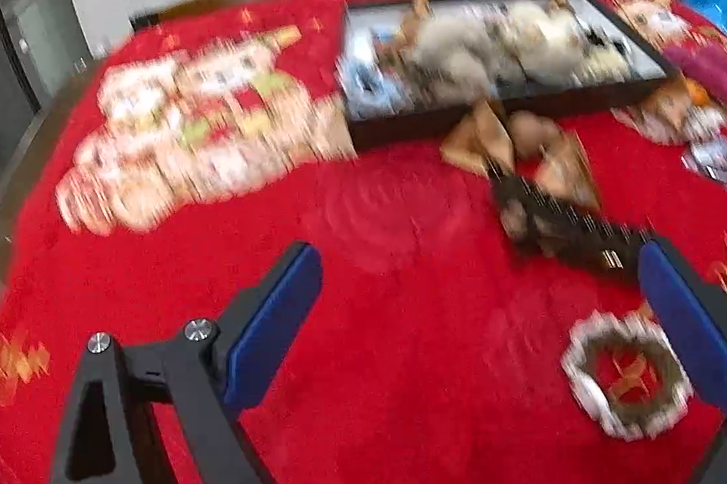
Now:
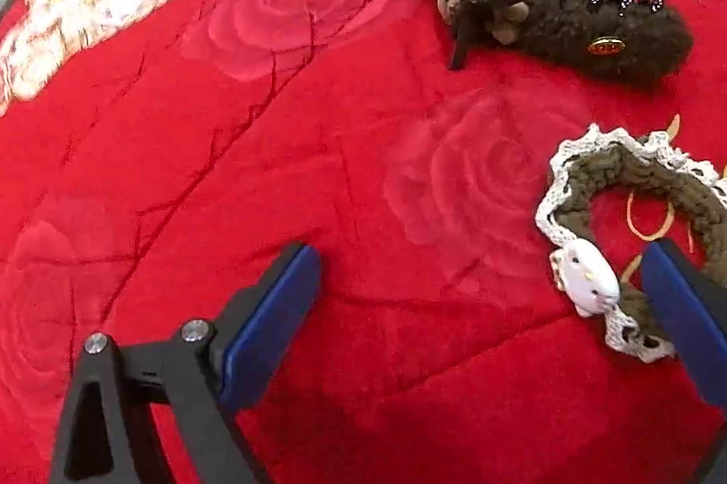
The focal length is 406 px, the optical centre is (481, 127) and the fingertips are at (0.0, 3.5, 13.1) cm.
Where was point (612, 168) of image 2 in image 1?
[607, 340]
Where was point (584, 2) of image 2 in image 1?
[600, 234]
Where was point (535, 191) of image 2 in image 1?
[563, 350]
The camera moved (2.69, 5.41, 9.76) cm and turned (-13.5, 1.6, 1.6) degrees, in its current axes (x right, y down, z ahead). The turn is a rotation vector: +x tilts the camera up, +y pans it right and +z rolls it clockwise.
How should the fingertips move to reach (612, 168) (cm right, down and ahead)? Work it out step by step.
In image 1: (607, 340)
Lens distortion: too large to triangulate
Depth ≈ 11.8 cm
Right of the camera ≈ 4.0 cm
Down from the camera ≈ 1.2 cm
From the fingertips = (right, down, depth) - fingertips = (4.0, 1.2, 11.8) - (0.0, 3.5, 13.1) = (4.0, -2.3, -1.3) cm
Between the fingers? no
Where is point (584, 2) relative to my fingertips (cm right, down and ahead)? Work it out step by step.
In image 1: (600, 234)
Lens distortion: too large to triangulate
Depth ≈ 14.6 cm
Right of the camera ≈ 3.9 cm
Down from the camera ≈ -4.8 cm
From the fingertips = (right, down, depth) - fingertips = (3.9, -4.8, 14.6) - (0.0, 3.5, 13.1) = (3.9, -8.3, 1.5) cm
Between the fingers? no
